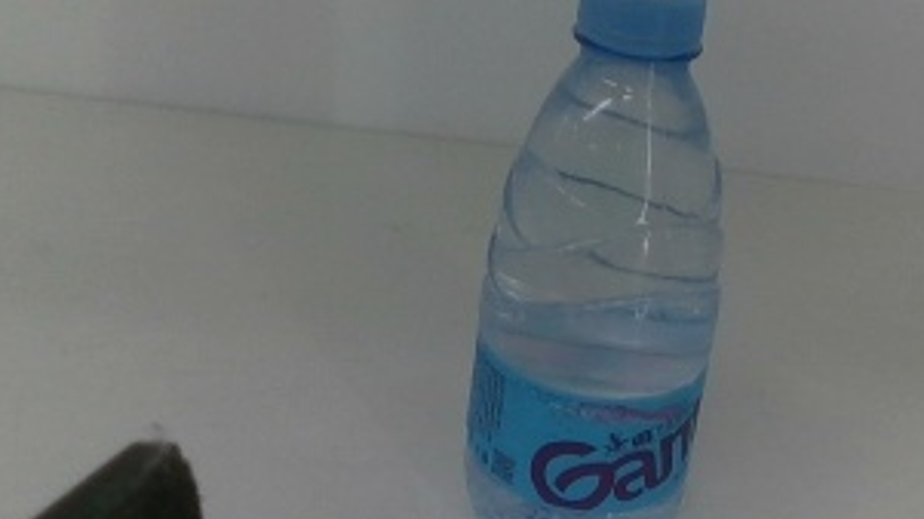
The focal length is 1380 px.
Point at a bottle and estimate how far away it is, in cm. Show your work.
Location: (600, 296)
Edges: (489, 250), (716, 285)
Span in pixels = √((716 − 489)² + (285 − 250)²) = 230 px
Physical span ≈ 6.2 cm
Distance = focal length × physical span / span in pixels = 1380 × 6.2 / 230 = 37.2 cm
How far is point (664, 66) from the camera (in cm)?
33.8
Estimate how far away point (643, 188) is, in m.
0.35
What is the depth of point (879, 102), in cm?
63.5
